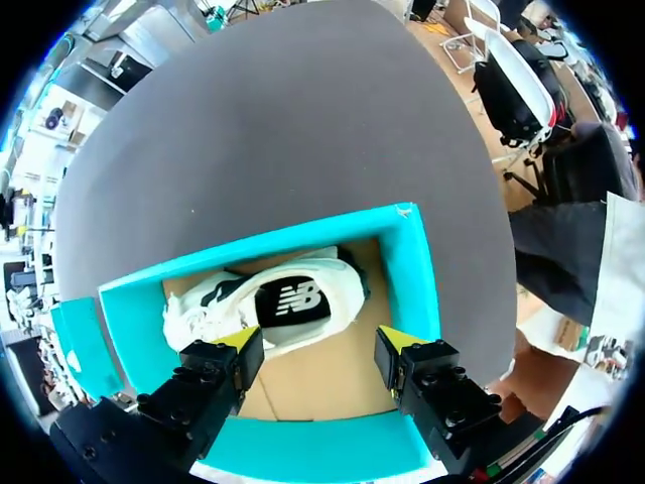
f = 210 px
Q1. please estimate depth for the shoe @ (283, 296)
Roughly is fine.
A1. The depth of the shoe @ (283, 296) is 0.23 m.

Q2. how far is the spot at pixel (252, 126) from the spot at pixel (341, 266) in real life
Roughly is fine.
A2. The distance separating the spot at pixel (341, 266) and the spot at pixel (252, 126) is roughly 0.26 m.

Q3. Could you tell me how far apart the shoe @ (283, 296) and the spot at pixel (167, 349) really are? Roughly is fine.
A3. Straight-line distance, the shoe @ (283, 296) to the spot at pixel (167, 349): 0.25 m.

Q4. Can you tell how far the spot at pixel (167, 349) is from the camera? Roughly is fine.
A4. The scene depth at the spot at pixel (167, 349) is 0.26 m.

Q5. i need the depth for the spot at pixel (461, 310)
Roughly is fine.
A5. Seen from the camera, the spot at pixel (461, 310) lies at a depth of 0.26 m.

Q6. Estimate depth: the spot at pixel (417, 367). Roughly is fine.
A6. The estimated depth of the spot at pixel (417, 367) from the camera is 0.06 m.

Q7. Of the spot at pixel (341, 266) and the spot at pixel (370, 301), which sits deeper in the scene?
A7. From the camera's viewpoint, the farther of the spot at pixel (341, 266) and the spot at pixel (370, 301) is the spot at pixel (370, 301).

